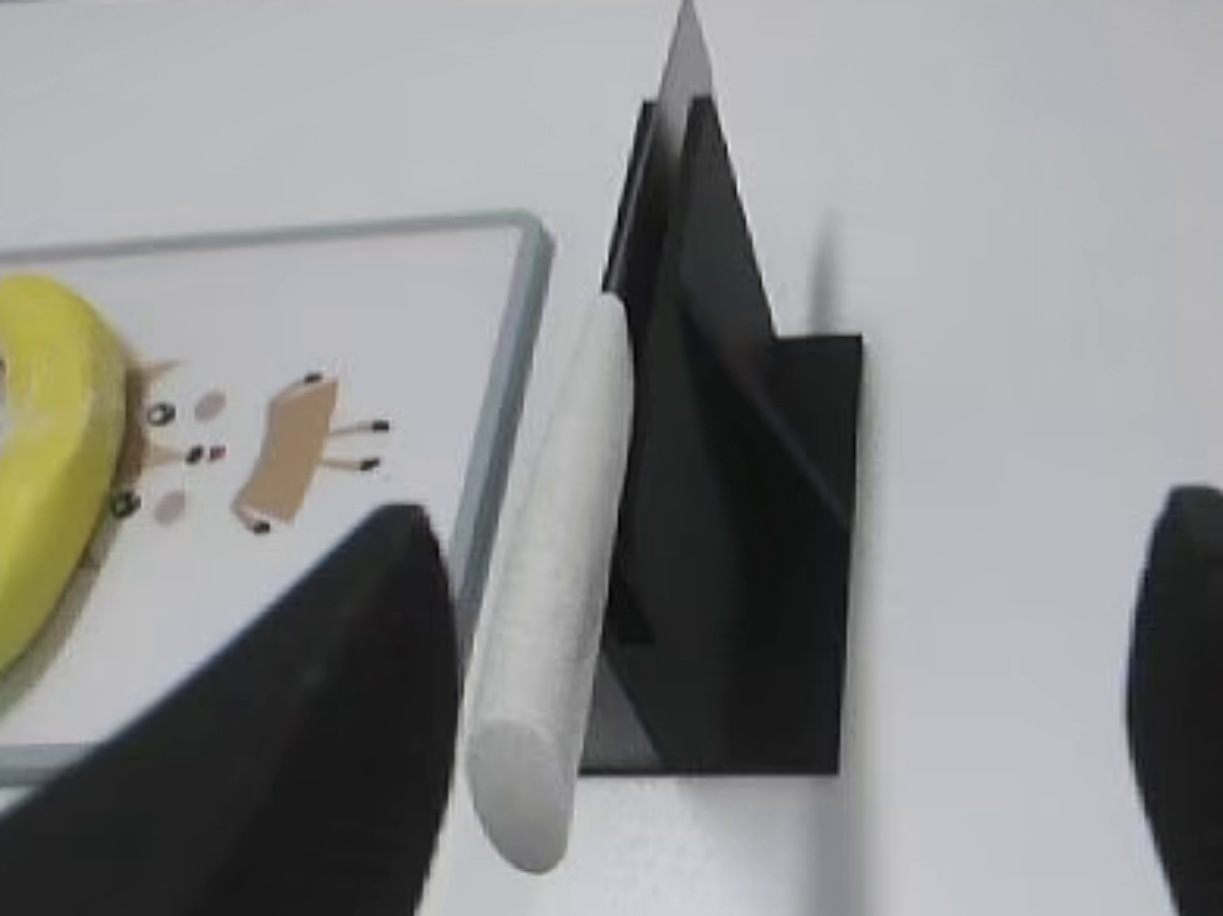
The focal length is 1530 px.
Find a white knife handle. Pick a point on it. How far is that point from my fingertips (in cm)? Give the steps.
Where the fingertips would meet: pixel (797, 623), depth: about 12.1 cm
White knife handle: pixel (544, 607), depth: about 29.7 cm
Ahead = object depth - fingertip depth = 29.7 - 12.1 = 17.6 cm
Right of the fingertips: about -5.1 cm
Down from the fingertips: about 3.4 cm
Distance = sqrt(ahead^2 + right^2 + down^2) = sqrt(17.6^2 + (-5.1)^2 + 3.4^2) = 18.6 cm
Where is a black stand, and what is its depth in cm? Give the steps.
Location: (725, 616)
Edge pixels: (733, 170), (733, 773)
Apparent size = 773 - 170 = 603 px
Real size: about 17.3 cm
Depth = focal length * real size / apparent size = 1530 * 17.3 / 603 = 43.9 cm
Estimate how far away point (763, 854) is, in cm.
40.9
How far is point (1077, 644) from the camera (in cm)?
43.5
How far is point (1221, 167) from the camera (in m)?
0.549
